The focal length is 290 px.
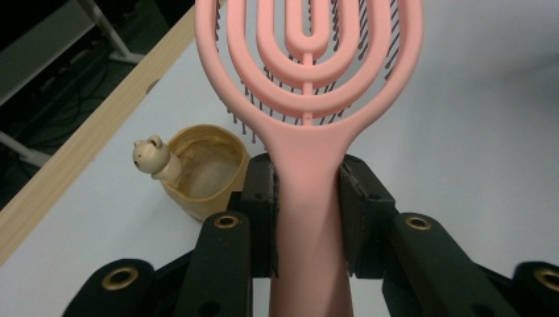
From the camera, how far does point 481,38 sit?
0.352 metres

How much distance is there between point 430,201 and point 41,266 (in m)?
0.383

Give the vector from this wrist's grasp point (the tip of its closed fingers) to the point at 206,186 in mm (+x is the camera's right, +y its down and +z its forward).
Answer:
(-82, 20, 169)

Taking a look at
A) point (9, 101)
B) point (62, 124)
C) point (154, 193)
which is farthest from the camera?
point (62, 124)

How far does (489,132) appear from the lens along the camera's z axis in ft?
0.924

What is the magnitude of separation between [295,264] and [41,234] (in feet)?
1.162

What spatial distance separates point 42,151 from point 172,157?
1.632 metres

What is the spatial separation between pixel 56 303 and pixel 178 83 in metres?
0.289

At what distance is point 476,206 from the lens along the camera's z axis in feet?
0.805

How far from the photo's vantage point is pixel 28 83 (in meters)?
1.369

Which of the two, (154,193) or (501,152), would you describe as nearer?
(501,152)

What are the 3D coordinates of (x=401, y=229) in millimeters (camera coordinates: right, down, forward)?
(26, 15, 61)

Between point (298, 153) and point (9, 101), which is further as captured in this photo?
point (9, 101)

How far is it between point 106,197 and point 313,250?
1.047 ft

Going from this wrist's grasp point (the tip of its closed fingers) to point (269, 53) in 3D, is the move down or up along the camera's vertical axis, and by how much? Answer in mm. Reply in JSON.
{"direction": "up", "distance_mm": 39}

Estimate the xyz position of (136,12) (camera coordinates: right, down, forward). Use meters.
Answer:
(-1.046, -1.065, 2.074)

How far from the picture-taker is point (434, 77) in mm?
333

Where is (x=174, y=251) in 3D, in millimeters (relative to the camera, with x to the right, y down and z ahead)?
(-99, 88, 270)

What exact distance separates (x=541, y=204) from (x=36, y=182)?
1.845 ft

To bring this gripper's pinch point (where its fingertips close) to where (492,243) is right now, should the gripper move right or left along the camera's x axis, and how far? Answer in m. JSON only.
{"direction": "right", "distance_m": 0.161}

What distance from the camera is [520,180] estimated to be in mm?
251

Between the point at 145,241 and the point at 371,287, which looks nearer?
the point at 371,287

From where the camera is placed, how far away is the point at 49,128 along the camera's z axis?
1.505 m

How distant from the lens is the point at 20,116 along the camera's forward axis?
149.8 centimetres

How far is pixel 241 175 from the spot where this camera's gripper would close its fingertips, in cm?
11.0

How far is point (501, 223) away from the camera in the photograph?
0.769 feet

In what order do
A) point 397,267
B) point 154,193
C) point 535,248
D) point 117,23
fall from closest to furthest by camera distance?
point 397,267 → point 535,248 → point 154,193 → point 117,23
